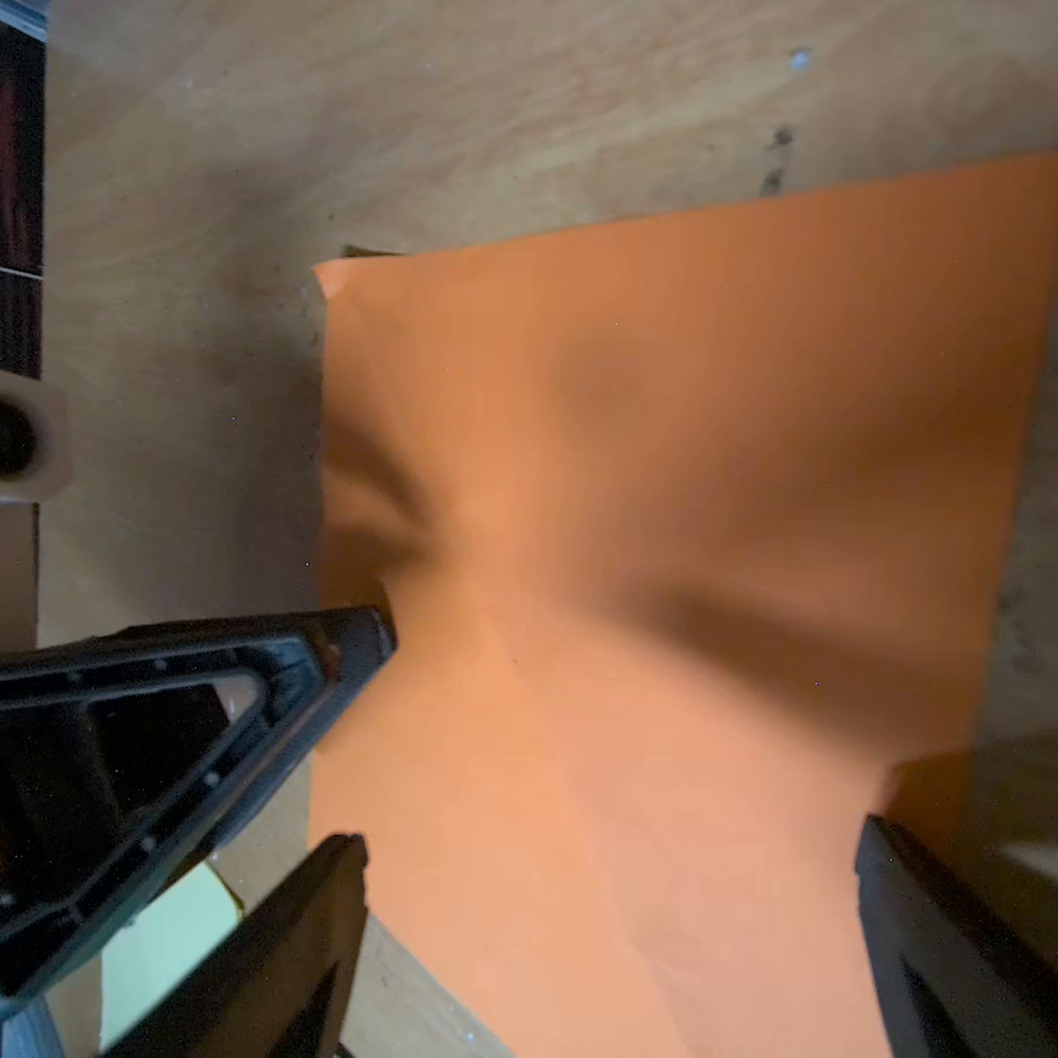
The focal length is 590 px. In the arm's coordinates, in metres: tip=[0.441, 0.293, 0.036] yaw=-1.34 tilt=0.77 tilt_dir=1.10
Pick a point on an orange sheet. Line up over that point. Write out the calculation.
Orange sheet: at (673, 435)
Going straight down, the gripper lands at: (684, 800)
Offset right in the picture ~ -0.002 m
Offset up in the picture ~ 0.068 m
Picture right, in the arm's axes = (cos(yaw), sin(yaw)) = (cos(-1.34), sin(-1.34)) = (0.229, -0.973)
Picture up, in the arm's axes = (-sin(yaw), cos(yaw)) = (0.973, 0.229)
Move = offset right * picture right + offset up * picture up = -0.002 * (0.229, -0.973) + 0.068 * (0.973, 0.229) = (0.066, 0.018) m
Goal = tip + move = (0.441, 0.293) + (0.066, 0.018) = (0.507, 0.311) m
Distance to move = sqrt(0.066**2 + 0.018**2) = 0.068 m
Lined up already (within 0.02 m)? 0.068 >= 0.02, so no
